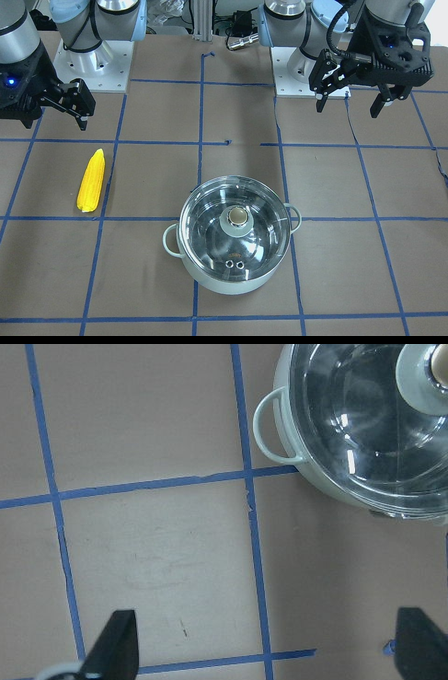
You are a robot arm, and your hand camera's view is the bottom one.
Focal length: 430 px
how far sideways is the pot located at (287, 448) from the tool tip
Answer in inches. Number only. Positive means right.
1.4

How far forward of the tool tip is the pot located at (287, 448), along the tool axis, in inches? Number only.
11.8

